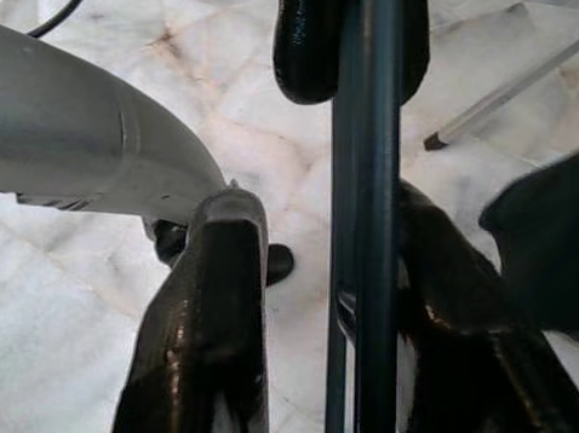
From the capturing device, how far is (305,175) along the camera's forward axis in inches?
35.51

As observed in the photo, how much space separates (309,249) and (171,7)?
27.61 inches

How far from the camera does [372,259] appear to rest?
0.063 m

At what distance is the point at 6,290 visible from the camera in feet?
3.029

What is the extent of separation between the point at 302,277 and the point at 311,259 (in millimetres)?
36

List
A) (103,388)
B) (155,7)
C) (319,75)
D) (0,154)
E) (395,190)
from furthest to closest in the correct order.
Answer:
(155,7) > (103,388) > (0,154) > (319,75) > (395,190)

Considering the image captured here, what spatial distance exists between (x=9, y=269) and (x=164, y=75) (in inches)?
20.14

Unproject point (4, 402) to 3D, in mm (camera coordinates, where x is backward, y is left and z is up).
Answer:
(-843, 506, -329)

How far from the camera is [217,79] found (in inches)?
40.61

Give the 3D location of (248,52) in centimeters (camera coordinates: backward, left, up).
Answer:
(-104.5, 8.7, 35.1)

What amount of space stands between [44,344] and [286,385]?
45.3cm

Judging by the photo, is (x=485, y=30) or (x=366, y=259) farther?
(x=485, y=30)

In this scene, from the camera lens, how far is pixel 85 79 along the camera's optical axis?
0.257 meters

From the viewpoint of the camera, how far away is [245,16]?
1.089m

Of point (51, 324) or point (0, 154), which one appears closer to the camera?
point (0, 154)

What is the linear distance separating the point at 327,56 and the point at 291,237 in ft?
2.527

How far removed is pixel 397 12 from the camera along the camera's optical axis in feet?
0.209

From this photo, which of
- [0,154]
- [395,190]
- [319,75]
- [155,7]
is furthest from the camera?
[155,7]

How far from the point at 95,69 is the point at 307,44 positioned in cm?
21.8

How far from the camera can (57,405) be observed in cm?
82.2

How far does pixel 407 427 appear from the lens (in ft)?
0.219

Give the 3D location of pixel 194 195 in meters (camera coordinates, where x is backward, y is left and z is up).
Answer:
(-0.353, 0.069, 0.015)
